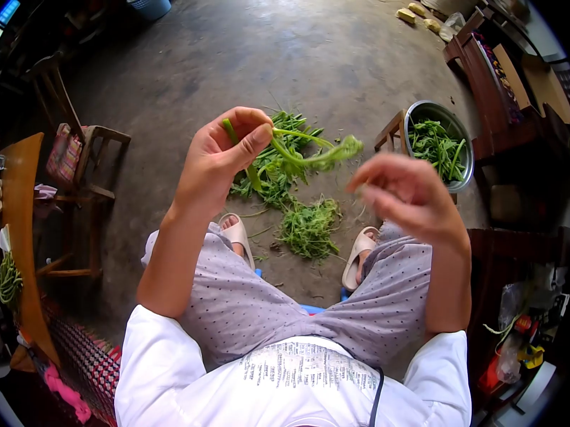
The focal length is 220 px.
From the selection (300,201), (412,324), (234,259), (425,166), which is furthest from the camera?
(300,201)

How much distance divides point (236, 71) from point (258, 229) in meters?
0.737

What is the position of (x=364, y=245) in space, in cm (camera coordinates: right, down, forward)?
(28.4, 11.2, 74.3)

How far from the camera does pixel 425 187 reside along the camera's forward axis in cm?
16.0

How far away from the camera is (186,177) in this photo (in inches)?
7.30

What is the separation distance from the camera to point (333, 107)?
814 mm

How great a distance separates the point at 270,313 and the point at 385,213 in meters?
0.381

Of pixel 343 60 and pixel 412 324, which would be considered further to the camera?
pixel 343 60

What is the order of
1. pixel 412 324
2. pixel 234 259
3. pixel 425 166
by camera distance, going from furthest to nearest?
1. pixel 234 259
2. pixel 412 324
3. pixel 425 166

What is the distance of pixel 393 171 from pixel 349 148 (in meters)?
0.045

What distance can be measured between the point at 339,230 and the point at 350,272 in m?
0.164

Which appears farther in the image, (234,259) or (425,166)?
(234,259)

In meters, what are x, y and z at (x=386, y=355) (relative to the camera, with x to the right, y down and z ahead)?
(0.218, 0.295, 0.352)

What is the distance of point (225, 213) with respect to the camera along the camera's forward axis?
0.815 metres

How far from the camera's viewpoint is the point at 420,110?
0.476 metres

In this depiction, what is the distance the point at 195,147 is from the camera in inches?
7.36

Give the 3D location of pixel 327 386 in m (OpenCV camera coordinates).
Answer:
(0.061, 0.228, 0.219)

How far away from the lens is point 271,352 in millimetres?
271

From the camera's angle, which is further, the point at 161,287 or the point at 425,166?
the point at 161,287

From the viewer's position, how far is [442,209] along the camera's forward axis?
0.516 ft

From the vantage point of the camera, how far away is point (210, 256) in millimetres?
394

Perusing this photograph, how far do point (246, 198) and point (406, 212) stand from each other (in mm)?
701

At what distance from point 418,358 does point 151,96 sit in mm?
1337
